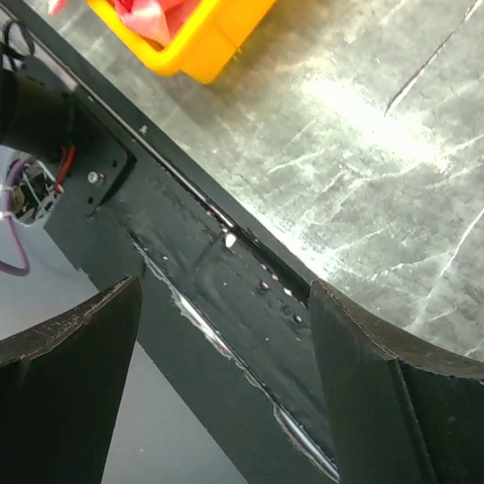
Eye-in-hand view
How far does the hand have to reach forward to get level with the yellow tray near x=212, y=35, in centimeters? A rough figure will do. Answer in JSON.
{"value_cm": 20}

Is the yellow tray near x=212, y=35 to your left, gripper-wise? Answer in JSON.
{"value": true}

